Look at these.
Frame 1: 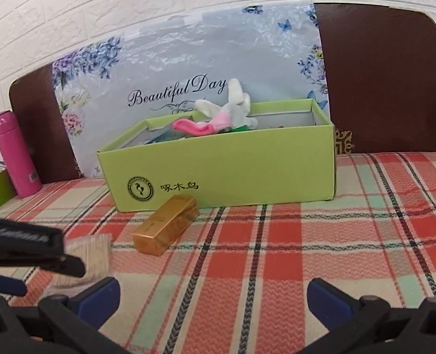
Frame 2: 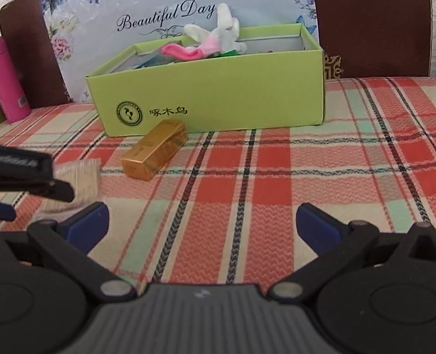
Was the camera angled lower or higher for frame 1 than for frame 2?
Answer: higher
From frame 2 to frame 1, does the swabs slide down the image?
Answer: yes
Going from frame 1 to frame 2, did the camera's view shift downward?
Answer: yes
